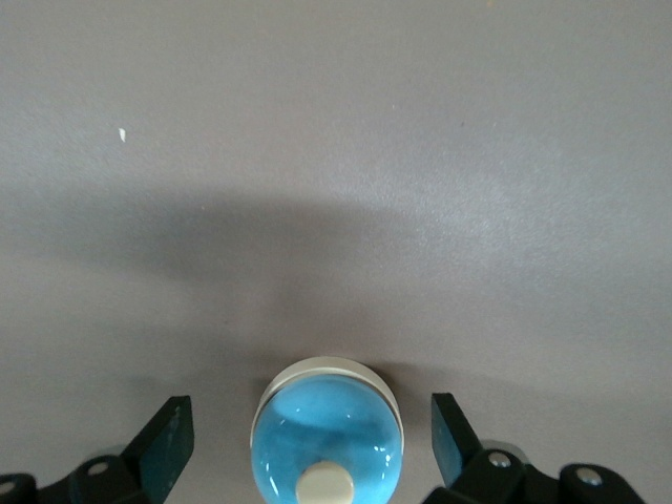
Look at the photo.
the blue bell at pixel column 327, row 442 distance from lens	0.140 m.
depth of the spot at column 630, row 387	0.168 m.
the spot at column 294, row 308 distance from lens	0.170 m.
the spot at column 111, row 234 range from camera	0.170 m.
the spot at column 411, row 153 camera range	0.164 m.
the spot at column 83, row 349 distance to camera	0.174 m.
the spot at column 196, row 467 distance to camera	0.177 m.
distance camera to the spot at column 48, row 223	0.171 m.
